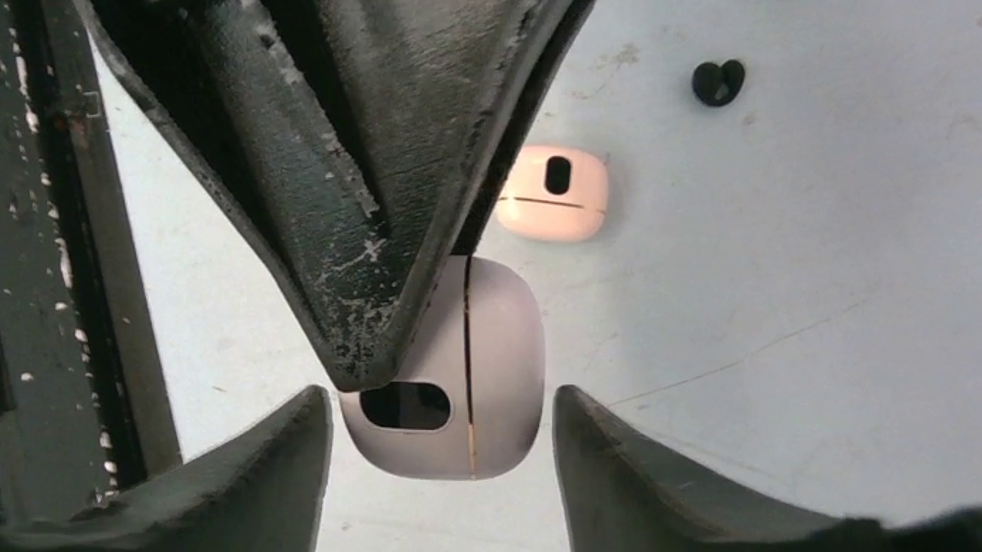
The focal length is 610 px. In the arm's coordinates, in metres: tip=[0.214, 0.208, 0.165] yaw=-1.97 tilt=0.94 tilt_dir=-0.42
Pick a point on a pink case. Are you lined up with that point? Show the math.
Pink case: pixel (555, 217)
Going straight down, the gripper lands at: (439, 399)
Gap right in the picture ~ 0.057 m
Gap up in the picture ~ 0.075 m
Picture right, in the arm's axes = (cos(yaw), sin(yaw)) = (cos(-1.97), sin(-1.97)) = (-0.389, -0.921)
Picture up, in the arm's axes = (-sin(yaw), cos(yaw)) = (0.921, -0.389)
Move = gap right * picture right + gap up * picture up = 0.057 * (-0.389, -0.921) + 0.075 * (0.921, -0.389) = (0.047, -0.082) m
Target = tip + move = (0.214, 0.208) + (0.047, -0.082) = (0.261, 0.126) m
Distance to move = sqrt(0.047**2 + (-0.082)**2) = 0.095 m
Lined up (within 0.02 m)? 0.095 >= 0.02, so no
